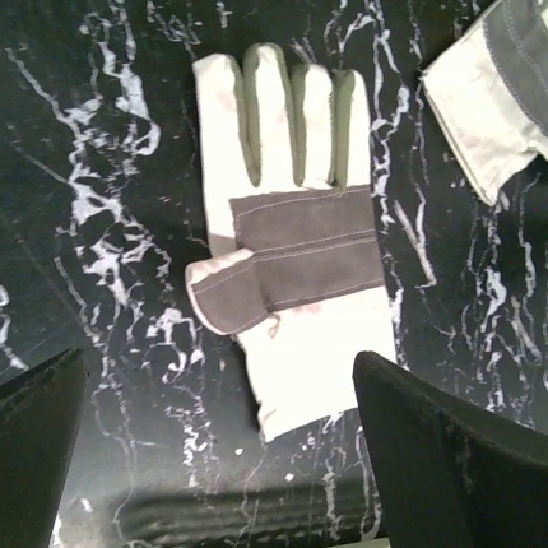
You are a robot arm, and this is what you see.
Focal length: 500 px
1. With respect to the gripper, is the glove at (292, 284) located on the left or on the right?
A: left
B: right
B
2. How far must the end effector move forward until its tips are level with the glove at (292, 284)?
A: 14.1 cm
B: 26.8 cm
A
